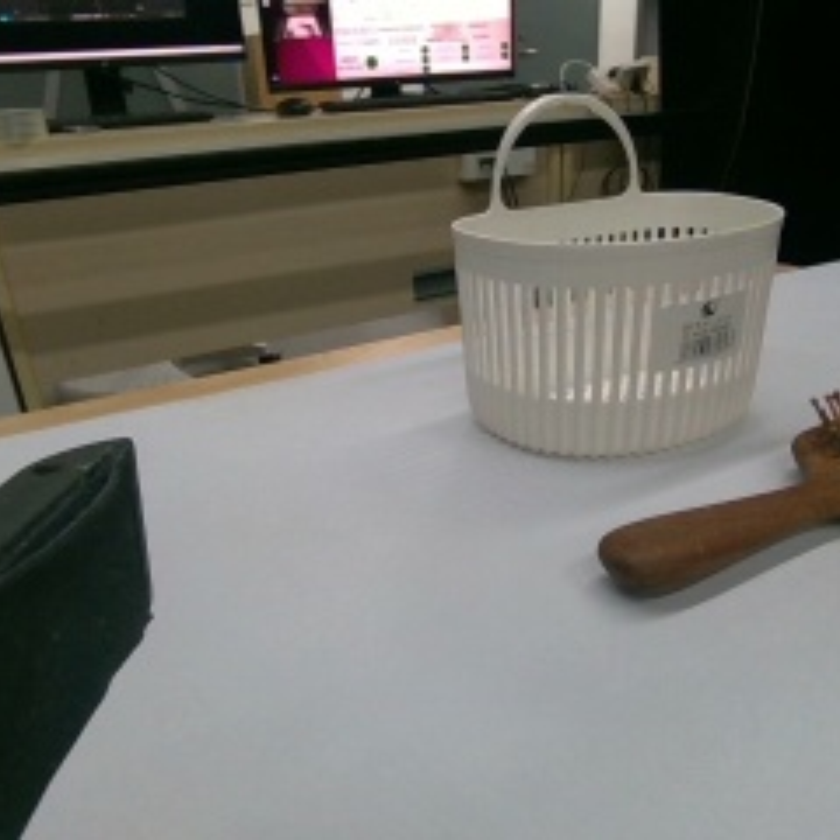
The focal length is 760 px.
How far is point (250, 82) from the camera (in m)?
1.796
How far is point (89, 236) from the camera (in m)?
1.337
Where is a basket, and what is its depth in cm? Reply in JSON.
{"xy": [614, 288], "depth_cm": 31.2}
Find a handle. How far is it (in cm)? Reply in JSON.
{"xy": [561, 99], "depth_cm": 38.6}
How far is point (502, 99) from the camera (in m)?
1.753
